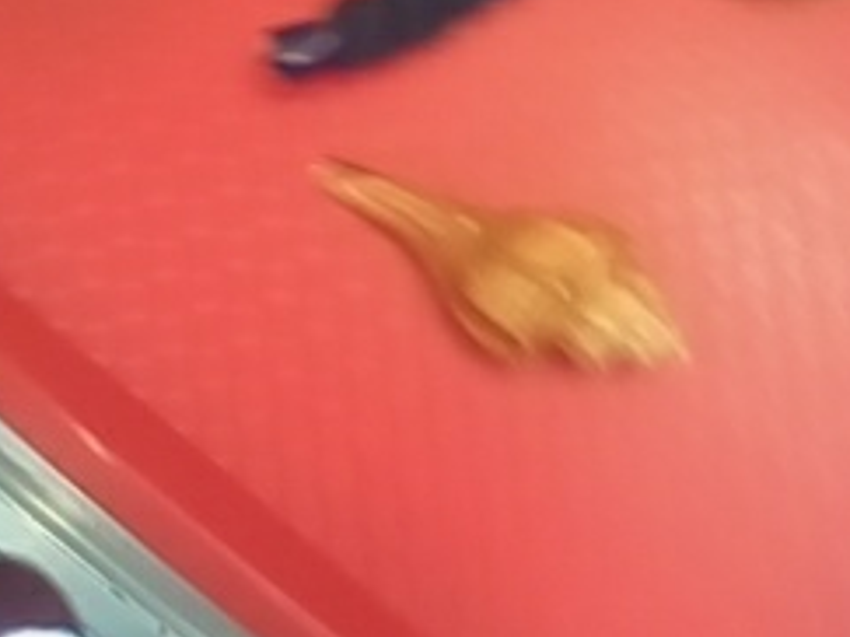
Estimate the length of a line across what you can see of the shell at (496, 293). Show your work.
Actual size ≈ 2.8 cm
Edge pixels: (482, 351), (515, 215)
Size in pixels = √((515 - 482)² + (351 - 215)²) = 140 px
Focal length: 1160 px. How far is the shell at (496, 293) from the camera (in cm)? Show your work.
Depth = focal length × actual size / size in pixels = 1160 × 2.8 / 140 = 23.2 cm
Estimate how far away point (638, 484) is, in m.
0.243
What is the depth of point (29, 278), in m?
0.250
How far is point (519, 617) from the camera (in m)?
0.238
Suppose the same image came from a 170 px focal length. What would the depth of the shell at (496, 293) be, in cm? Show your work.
Depth = focal length × actual size / size in pixels = 170 × 2.8 / 140 = 3.4 cm
